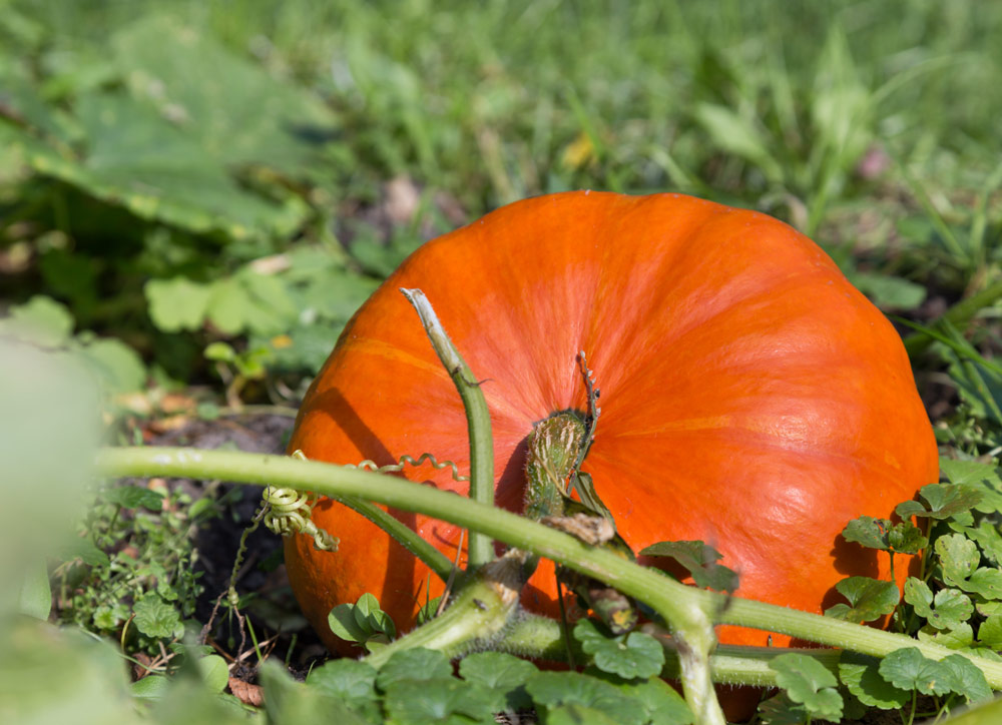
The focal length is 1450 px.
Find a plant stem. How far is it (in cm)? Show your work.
Position in the image: (472, 421)
Edges: (420, 290), (492, 559)
Size in pixels = √((492 - 420)² + (559 - 290)²) = 278 px
Real size ≈ 11.5 cm
Distance from the camera = focal length × real size / size in pixels = 1450 × 11.5 / 278 = 60.0 cm
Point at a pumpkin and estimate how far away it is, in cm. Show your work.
Position in the image: (676, 387)
Edges: (306, 397), (917, 397)
Size in pixels = 917 - 306 = 611 px
Real size ≈ 27.9 cm
Distance from the camera = focal length × real size / size in pixels = 1450 × 27.9 / 611 = 66.2 cm
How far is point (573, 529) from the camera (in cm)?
55.9
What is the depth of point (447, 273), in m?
0.71
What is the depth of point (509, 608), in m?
0.59
